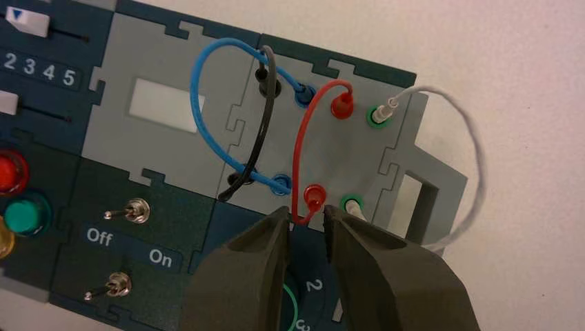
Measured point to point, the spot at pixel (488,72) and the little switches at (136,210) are 11.9 in apart.
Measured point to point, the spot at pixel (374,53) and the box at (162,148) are 7.7 in apart.
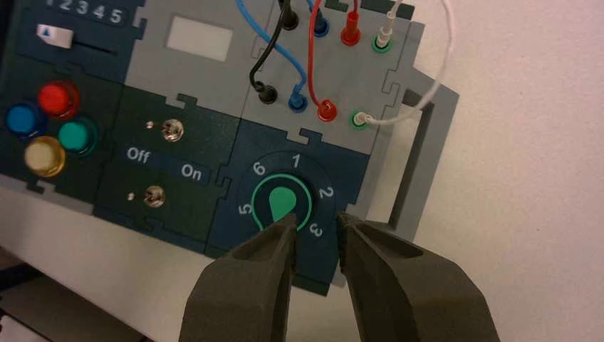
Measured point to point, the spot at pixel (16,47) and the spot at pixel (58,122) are 2.8 in apart.
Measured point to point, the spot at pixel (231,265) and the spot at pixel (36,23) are 11.5 in apart.
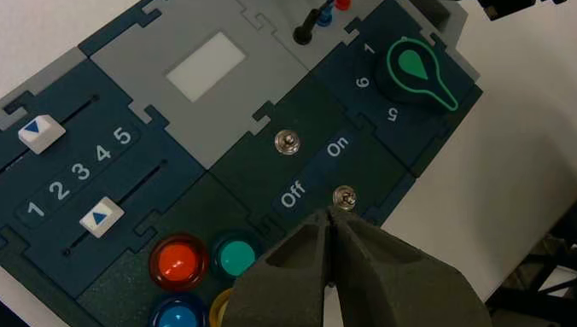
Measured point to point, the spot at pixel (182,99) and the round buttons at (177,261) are 3.9 in apart.
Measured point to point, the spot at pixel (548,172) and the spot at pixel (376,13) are 11.2 in apart.
